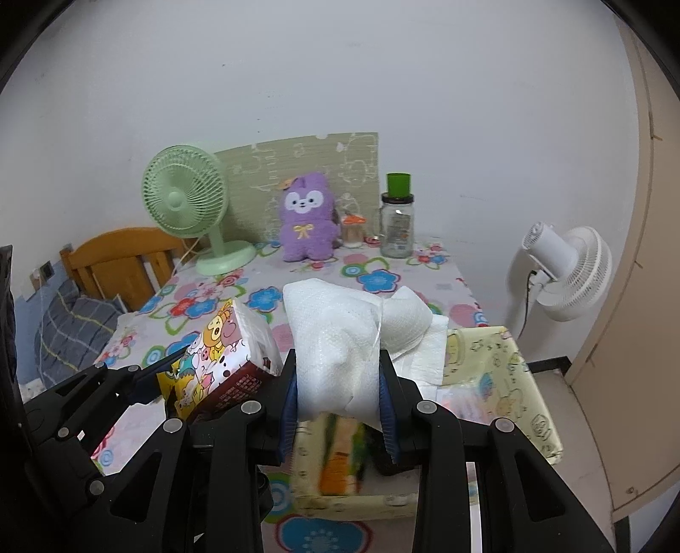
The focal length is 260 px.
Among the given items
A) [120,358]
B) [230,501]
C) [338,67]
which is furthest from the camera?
[338,67]

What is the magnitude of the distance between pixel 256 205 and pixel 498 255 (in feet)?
2.424

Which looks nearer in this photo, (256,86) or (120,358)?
(120,358)

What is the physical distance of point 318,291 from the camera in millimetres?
112

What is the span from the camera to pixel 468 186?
1.983 feet

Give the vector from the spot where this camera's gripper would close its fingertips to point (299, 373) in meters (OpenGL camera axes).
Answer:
(-0.016, 0.006, 0.034)

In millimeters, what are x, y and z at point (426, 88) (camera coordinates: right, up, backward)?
(217, 500, -476)

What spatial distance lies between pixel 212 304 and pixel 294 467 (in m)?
0.417

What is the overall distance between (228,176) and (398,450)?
749 mm

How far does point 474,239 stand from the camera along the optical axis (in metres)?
0.683

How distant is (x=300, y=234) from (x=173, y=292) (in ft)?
1.101

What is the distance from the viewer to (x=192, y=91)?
48.5cm

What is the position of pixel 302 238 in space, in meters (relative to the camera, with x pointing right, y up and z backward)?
(-0.080, 0.119, -0.575)

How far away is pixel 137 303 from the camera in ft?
2.849

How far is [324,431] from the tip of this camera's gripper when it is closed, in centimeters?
10.3

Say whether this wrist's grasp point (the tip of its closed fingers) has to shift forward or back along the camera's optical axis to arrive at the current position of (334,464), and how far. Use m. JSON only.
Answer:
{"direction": "forward", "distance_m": 0.041}

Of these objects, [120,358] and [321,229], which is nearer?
[120,358]

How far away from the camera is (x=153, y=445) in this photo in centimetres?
5.1

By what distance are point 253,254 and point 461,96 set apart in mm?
684

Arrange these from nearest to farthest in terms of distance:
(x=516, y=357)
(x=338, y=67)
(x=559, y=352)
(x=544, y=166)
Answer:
(x=516, y=357), (x=338, y=67), (x=544, y=166), (x=559, y=352)

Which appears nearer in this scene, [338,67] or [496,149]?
[338,67]

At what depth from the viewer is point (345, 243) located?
2.121 ft

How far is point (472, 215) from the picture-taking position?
0.644m

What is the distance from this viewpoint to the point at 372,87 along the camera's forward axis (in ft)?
1.609

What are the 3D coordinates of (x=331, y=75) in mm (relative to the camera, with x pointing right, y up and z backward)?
(-16, 525, -478)

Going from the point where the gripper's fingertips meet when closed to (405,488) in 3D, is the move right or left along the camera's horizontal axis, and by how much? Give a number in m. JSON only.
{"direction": "right", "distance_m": 0.062}

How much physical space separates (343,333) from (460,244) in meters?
0.716
